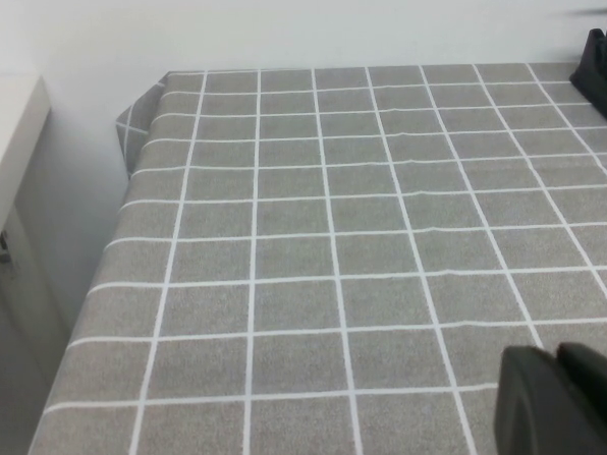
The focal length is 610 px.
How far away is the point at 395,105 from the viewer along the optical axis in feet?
1.71

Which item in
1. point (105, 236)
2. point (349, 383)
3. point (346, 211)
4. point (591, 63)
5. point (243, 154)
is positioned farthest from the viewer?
point (105, 236)

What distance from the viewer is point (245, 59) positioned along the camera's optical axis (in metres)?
0.57

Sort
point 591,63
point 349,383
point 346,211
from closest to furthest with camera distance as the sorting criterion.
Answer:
1. point 349,383
2. point 346,211
3. point 591,63

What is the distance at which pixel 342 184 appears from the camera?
0.43m

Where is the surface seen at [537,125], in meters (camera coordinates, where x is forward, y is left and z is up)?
(0.488, -0.184, 0.080)

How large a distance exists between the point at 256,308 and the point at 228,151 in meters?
0.17

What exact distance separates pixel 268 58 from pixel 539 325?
36.0cm

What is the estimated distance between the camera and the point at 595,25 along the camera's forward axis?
1.835 ft

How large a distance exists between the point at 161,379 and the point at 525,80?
1.373 feet

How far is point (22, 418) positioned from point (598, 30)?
71.2 centimetres

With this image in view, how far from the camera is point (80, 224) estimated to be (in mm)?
675

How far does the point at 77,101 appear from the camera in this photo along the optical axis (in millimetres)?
585

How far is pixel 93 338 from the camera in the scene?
32.3 centimetres

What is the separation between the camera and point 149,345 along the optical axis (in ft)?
1.04

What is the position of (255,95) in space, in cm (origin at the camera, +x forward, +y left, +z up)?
(53.9, 4.2, 11.6)

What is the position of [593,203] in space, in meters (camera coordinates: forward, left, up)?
(0.406, -0.190, 0.016)

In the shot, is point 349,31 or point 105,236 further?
point 105,236

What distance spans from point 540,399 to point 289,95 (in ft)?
1.55

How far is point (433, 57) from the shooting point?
0.57 meters

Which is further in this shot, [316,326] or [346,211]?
[346,211]
